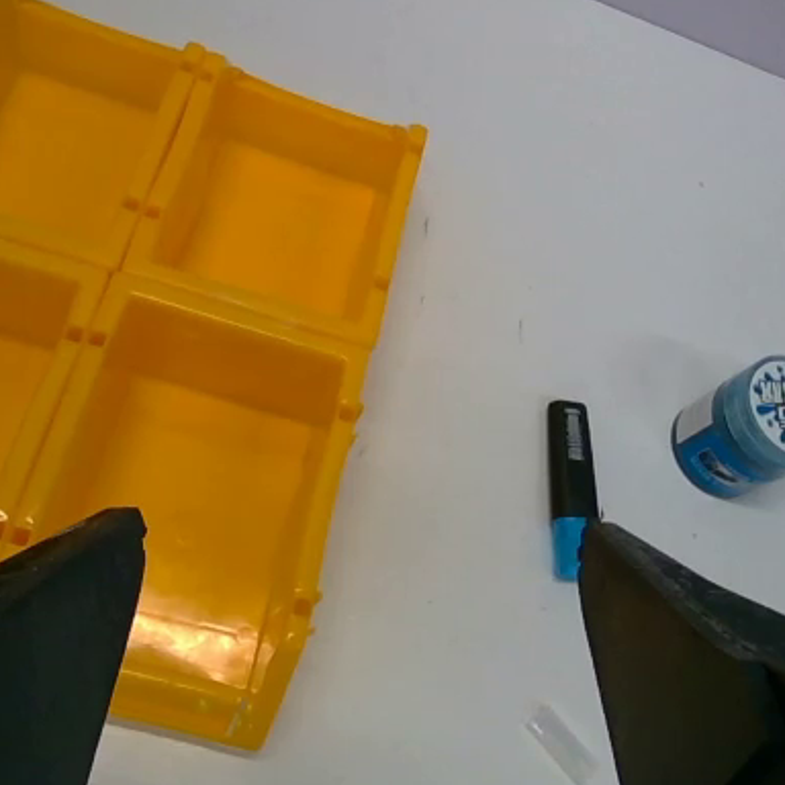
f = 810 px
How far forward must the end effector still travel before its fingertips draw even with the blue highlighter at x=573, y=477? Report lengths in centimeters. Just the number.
19
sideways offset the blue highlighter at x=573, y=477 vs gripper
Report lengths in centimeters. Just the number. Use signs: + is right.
+11
